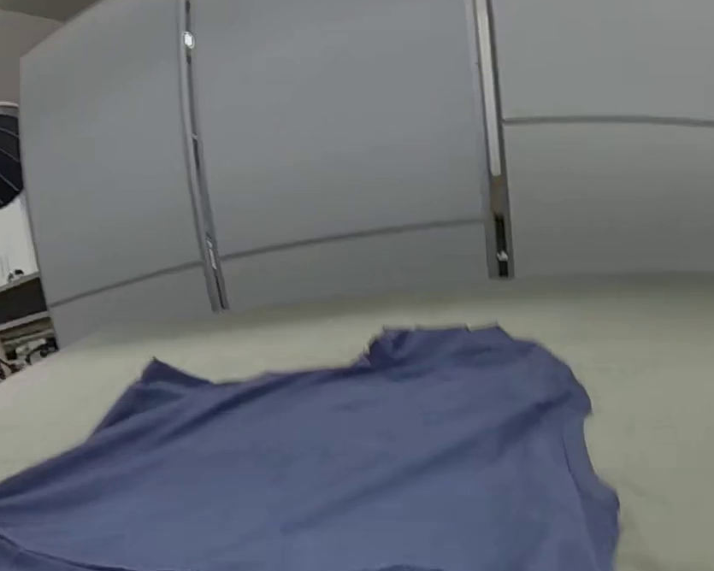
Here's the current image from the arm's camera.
How far would I have to move to get from the surface at (94, 248) to the surface at (468, 259) in a straight line, in m? 1.51
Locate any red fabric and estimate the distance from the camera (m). not in frame
distance camera the surface at (220, 220)
Give it in m. 1.76
